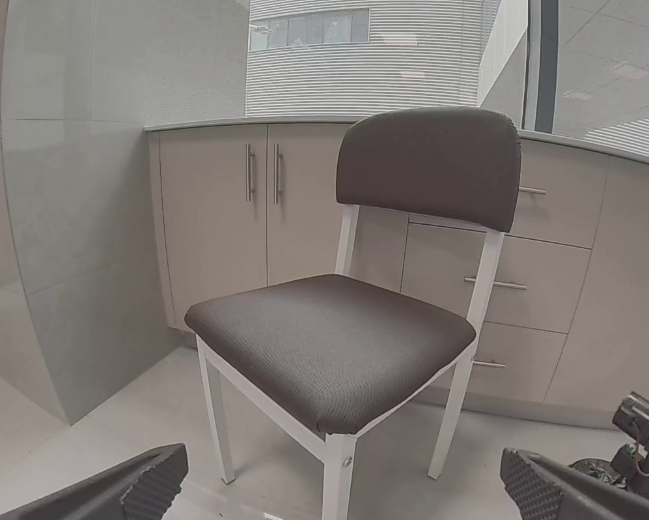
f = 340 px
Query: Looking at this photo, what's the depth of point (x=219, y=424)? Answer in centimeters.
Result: Depth: 61.9 centimeters.
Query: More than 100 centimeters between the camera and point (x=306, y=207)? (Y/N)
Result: N
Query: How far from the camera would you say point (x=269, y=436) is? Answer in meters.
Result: It's roughly 0.823 meters from the lens.
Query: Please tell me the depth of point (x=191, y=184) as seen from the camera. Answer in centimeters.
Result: Roughly 94.8 centimeters from the viewpoint.
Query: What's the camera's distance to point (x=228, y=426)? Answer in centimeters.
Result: 85.1 centimeters.
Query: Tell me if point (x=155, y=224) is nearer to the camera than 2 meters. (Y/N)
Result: Y
